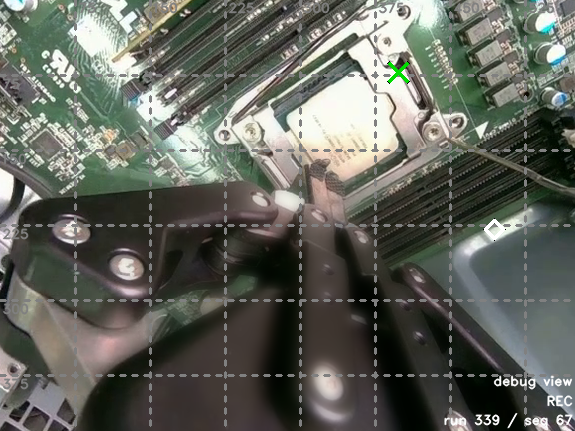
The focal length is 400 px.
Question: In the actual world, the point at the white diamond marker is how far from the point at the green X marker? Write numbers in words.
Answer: Ten centimetres.

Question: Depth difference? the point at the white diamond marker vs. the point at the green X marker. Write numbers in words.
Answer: Four centimetres.

